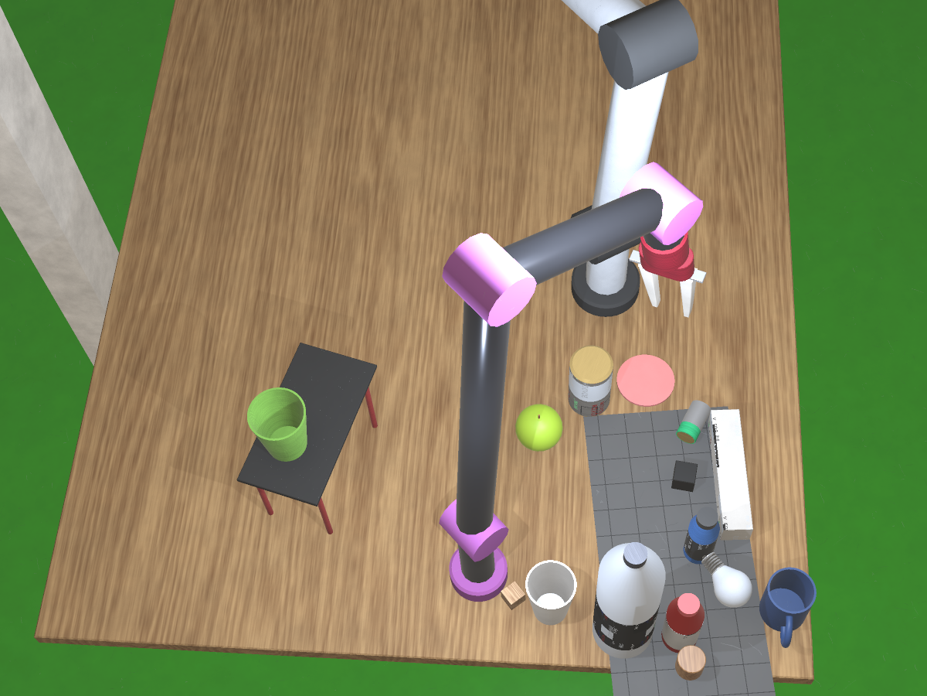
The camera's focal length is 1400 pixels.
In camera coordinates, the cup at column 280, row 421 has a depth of 2.0 m.
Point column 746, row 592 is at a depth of 2.0 m.
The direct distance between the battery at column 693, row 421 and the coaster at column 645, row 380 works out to 0.1 m.
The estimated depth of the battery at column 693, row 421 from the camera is 2.2 m.
